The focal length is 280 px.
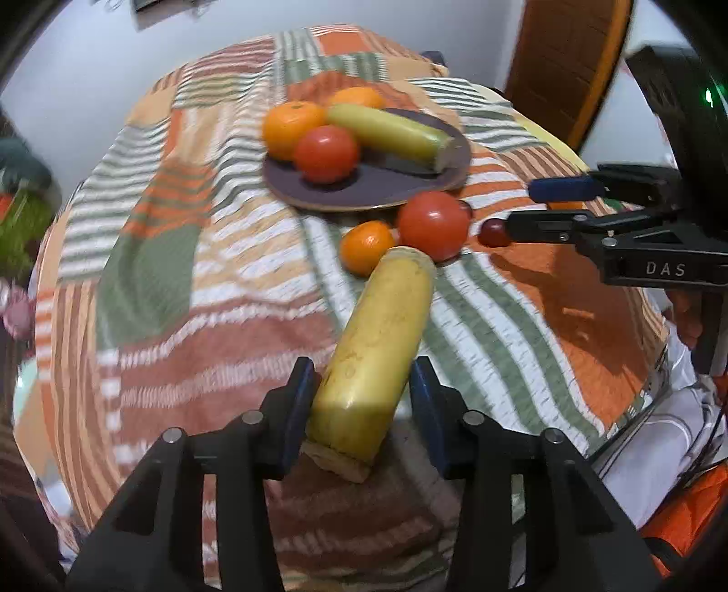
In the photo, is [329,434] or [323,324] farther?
[323,324]

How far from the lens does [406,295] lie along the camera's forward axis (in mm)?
126

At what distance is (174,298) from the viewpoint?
0.157 metres

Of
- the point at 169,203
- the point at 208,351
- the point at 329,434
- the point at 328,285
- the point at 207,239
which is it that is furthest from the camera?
the point at 169,203

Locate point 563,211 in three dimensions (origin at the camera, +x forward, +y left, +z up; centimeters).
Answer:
(11.3, -10.2, 4.2)

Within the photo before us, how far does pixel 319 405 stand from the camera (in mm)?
99

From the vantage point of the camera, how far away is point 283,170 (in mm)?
226

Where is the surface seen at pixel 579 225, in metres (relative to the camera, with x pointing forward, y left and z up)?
(0.100, -0.101, 0.032)

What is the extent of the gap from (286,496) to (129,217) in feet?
0.852

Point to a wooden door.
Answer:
[569,59]

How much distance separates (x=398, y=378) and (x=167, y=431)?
3.45 inches

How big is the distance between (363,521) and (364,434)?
51 millimetres

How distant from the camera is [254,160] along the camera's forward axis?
24.0 centimetres

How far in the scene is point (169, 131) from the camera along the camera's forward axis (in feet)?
0.958

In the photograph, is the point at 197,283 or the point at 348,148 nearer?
the point at 197,283

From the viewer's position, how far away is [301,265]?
0.587 feet

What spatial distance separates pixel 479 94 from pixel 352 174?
0.341m

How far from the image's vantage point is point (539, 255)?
168mm
